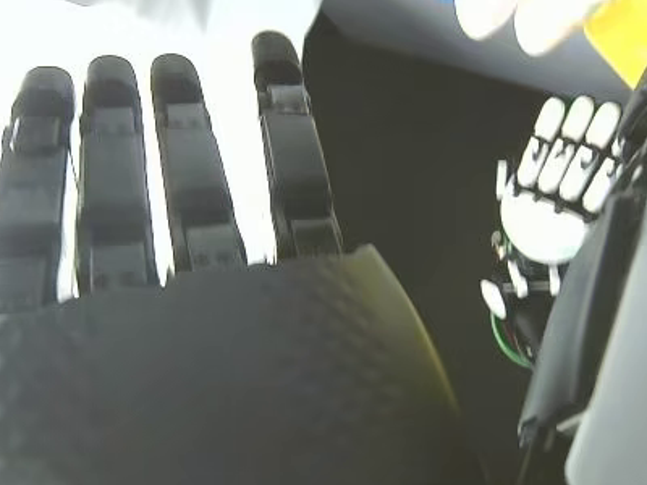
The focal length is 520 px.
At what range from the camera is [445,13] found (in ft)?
1.799

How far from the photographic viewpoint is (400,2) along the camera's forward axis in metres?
0.557

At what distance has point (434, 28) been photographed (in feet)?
2.004

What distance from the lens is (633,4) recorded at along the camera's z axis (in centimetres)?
30.4

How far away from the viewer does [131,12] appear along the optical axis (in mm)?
405
